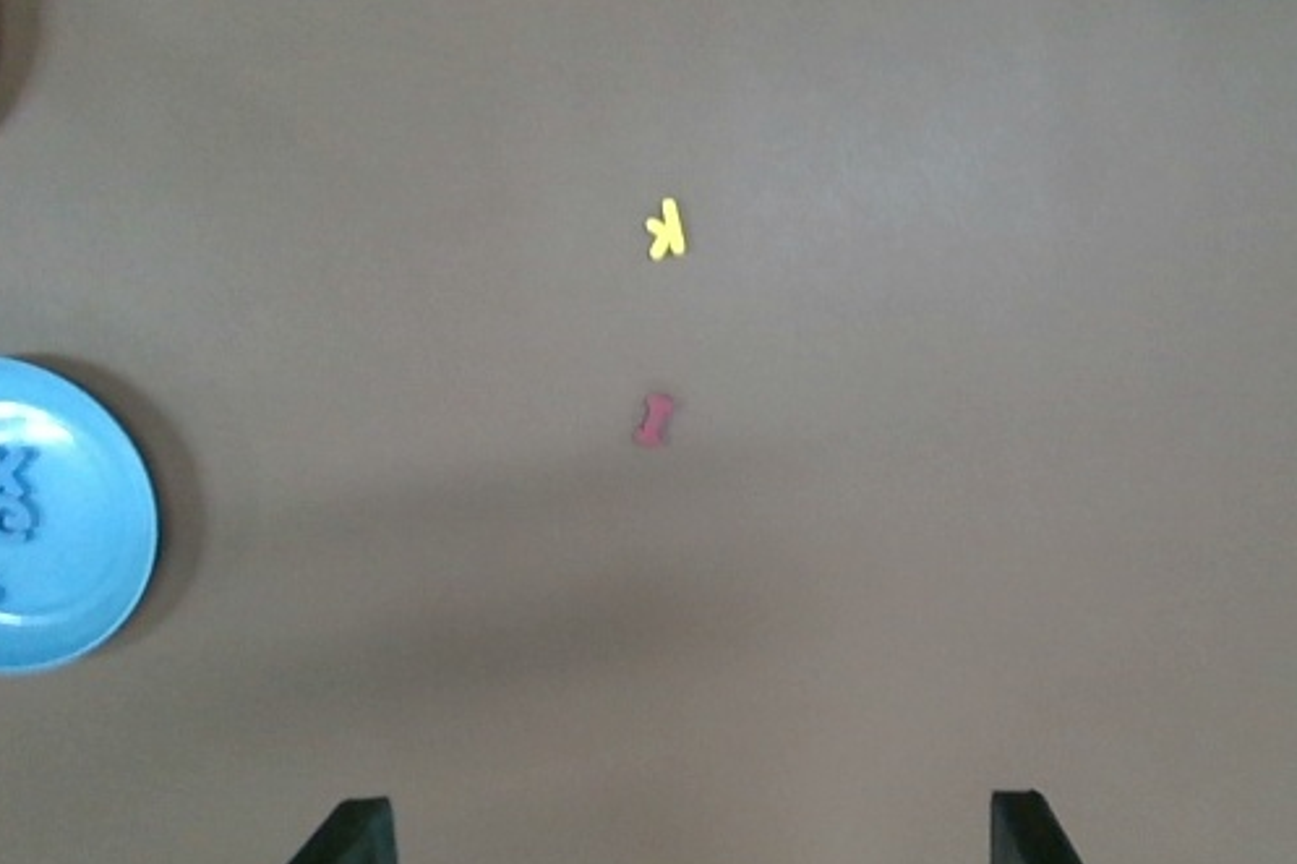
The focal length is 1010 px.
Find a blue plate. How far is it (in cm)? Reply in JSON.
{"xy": [40, 515], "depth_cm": 64.1}
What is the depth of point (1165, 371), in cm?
65.4
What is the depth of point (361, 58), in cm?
61.3
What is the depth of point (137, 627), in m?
0.667
